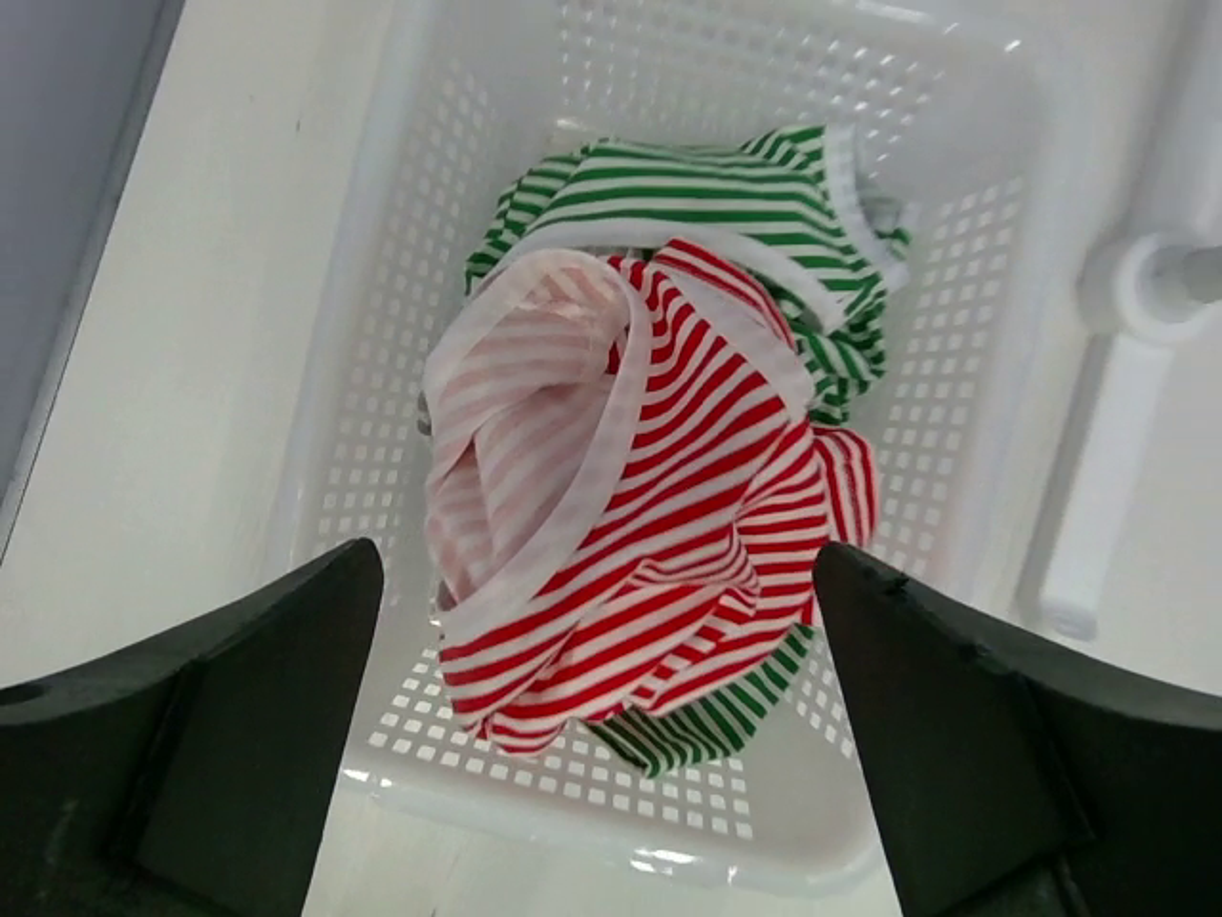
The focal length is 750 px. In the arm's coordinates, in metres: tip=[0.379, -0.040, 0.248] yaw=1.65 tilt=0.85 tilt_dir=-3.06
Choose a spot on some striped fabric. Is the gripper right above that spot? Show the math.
Striped fabric: pixel (659, 574)
Spot straight below the gripper: (607, 526)
Offset right in the image ~ 0.016 m
Offset up in the image ~ -0.014 m
Image right, in the arm's axes = (cos(yaw), sin(yaw)) = (cos(1.65), sin(1.65)) = (-0.079, 0.997)
Image up, in the arm's axes = (-sin(yaw), cos(yaw)) = (-0.997, -0.079)
Move = offset right * image right + offset up * image up = 0.016 * (-0.079, 0.997) + (-0.014) * (-0.997, -0.079) = (0.013, 0.017) m
Target = tip + move = (0.379, -0.040) + (0.013, 0.017) = (0.392, -0.023) m
Distance to move = sqrt(0.013**2 + 0.017**2) = 0.021 m
Lined up (within 0.02 m)? 0.021 >= 0.02, so no
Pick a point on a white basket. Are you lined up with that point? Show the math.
White basket: pixel (957, 100)
Spot straight below the gripper: (607, 526)
Offset right in the image ~ 0.140 m
Offset up in the image ~ 0.167 m
Image right, in the arm's axes = (cos(yaw), sin(yaw)) = (cos(1.65), sin(1.65)) = (-0.079, 0.997)
Image up, in the arm's axes = (-sin(yaw), cos(yaw)) = (-0.997, -0.079)
Move = offset right * image right + offset up * image up = 0.140 * (-0.079, 0.997) + 0.167 * (-0.997, -0.079) = (-0.178, 0.126) m
Target = tip + move = (0.379, -0.040) + (-0.178, 0.126) = (0.201, 0.086) m
Distance to move = sqrt((-0.178)**2 + 0.126**2) = 0.218 m
Lined up (within 0.02 m)? 0.218 >= 0.02, so no
